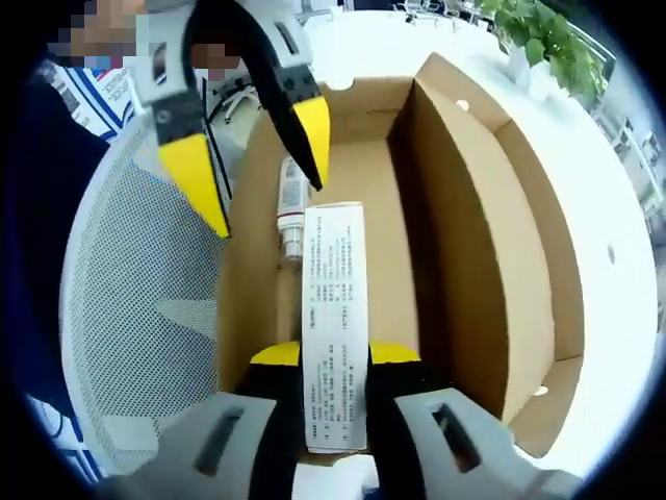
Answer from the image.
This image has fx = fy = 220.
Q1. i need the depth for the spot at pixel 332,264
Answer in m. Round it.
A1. Somewhere near 0.10 meters.

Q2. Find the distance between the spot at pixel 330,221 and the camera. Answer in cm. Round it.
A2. Approximately 10 centimeters.

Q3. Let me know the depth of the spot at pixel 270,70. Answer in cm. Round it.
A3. Roughly 8 centimeters from the viewpoint.

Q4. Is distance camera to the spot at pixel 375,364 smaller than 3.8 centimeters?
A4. No.

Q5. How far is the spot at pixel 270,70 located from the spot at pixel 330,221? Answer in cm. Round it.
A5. Around 8 centimeters, point to point.

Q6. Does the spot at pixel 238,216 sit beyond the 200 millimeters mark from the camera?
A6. No.

